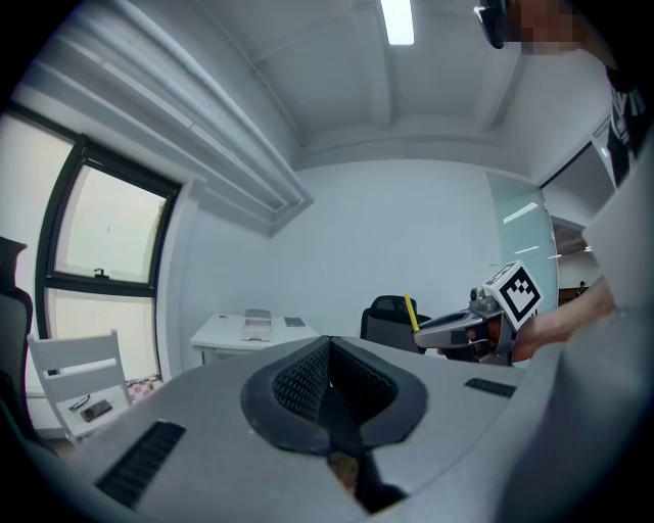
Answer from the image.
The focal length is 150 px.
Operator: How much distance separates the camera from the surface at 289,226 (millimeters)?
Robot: 1712 mm
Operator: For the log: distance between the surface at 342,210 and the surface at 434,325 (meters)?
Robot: 1.436 m
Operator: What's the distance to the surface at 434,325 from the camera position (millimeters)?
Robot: 219 mm
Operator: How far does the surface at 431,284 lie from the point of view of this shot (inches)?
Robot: 44.4 in
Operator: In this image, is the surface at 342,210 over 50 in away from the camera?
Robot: yes
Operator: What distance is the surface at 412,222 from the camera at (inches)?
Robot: 49.8 in
